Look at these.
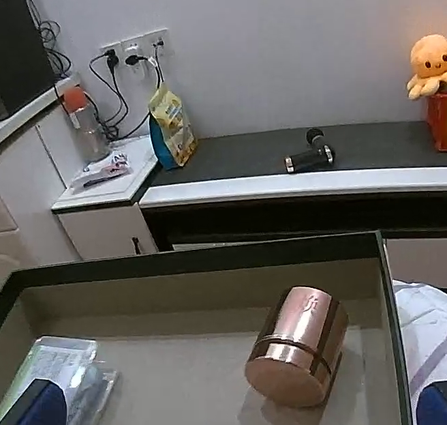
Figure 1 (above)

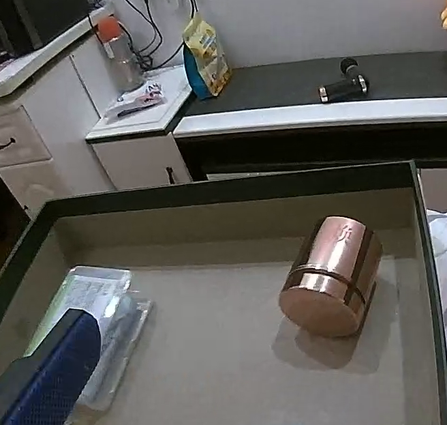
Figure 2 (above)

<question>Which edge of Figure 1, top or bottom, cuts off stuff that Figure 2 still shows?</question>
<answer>bottom</answer>
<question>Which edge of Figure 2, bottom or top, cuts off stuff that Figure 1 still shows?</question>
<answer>top</answer>
